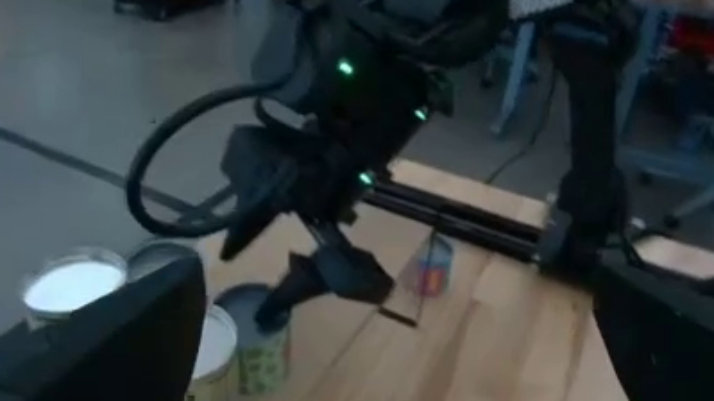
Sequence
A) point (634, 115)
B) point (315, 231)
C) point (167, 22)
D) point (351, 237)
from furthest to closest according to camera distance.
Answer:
1. point (167, 22)
2. point (634, 115)
3. point (351, 237)
4. point (315, 231)

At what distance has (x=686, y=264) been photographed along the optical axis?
2.861ft

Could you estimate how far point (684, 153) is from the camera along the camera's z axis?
2521 mm

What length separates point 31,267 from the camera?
6.715ft

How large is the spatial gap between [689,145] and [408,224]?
2352 millimetres

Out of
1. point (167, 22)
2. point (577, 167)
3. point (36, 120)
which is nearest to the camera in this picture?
point (577, 167)

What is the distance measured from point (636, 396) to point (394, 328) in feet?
2.088

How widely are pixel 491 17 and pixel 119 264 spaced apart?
0.309 m

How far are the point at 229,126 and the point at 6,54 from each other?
5.708ft

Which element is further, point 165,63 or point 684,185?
point 165,63

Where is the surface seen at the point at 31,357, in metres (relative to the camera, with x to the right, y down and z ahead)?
(-0.038, 0.018, 0.067)

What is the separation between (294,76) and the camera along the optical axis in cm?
33.9

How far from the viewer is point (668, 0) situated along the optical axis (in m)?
1.908

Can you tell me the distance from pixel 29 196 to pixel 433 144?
6.376 ft

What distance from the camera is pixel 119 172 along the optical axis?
2617 mm

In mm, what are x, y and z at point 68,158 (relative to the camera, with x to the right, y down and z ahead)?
(-1343, -196, 2694)

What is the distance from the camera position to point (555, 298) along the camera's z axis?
78.9cm

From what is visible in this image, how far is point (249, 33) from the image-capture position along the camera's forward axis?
4.470 metres

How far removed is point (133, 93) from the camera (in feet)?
11.027

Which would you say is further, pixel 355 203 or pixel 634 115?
pixel 634 115

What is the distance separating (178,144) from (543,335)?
8.262 feet

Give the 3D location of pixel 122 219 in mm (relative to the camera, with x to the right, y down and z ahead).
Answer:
(-943, 75, 2332)

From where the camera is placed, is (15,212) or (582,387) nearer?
(582,387)
